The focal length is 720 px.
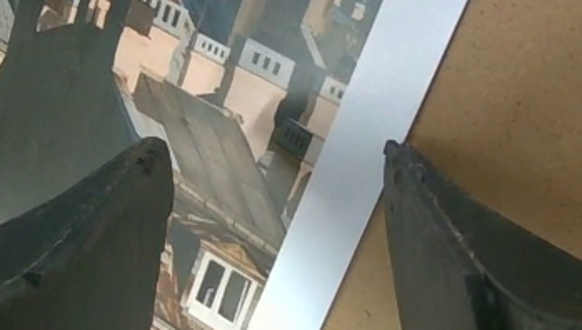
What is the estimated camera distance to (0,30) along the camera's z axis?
7.73 inches

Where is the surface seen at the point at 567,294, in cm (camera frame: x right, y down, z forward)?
(2.7, 1.2, 7.1)

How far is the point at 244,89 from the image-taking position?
0.539 ft

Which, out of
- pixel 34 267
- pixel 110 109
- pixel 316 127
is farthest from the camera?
pixel 110 109

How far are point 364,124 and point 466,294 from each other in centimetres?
8.0

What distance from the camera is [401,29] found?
0.472 ft

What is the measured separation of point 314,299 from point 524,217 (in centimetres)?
5.2

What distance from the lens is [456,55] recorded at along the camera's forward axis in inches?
5.54

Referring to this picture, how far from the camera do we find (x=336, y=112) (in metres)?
0.155

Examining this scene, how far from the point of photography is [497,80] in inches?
5.44

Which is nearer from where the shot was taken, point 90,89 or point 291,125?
point 291,125

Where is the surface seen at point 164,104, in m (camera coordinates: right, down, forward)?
(-0.031, -0.015, 0.176)

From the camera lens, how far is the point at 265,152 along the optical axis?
16.5 cm

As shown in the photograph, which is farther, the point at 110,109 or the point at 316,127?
the point at 110,109

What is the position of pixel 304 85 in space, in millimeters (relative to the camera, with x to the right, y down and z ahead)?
(3, -18, 157)

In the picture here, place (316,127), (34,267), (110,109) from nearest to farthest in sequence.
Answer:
(34,267) < (316,127) < (110,109)

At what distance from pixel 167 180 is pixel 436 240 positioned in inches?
2.44

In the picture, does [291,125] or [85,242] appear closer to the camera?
[85,242]

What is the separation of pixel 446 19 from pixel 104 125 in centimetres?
9.4

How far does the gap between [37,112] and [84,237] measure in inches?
4.42

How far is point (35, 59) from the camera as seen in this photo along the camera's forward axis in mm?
192

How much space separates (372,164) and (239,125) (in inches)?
1.32

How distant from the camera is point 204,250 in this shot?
0.589 feet
